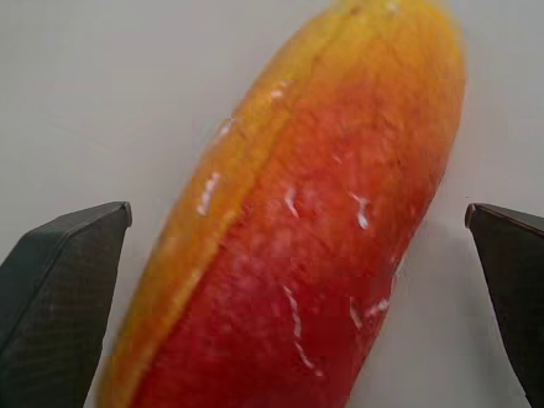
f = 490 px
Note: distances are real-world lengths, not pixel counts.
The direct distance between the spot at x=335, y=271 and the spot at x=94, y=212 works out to 4.3 cm.
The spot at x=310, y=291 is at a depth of 7.8 cm.
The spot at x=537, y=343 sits 7.7 cm from the camera.
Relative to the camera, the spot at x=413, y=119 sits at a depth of 9.3 cm.
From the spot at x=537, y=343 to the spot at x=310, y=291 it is 3.6 cm.
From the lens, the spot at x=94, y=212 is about 8.5 cm away.
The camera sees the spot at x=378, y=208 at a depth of 8.5 cm.
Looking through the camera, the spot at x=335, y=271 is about 8.0 cm away.
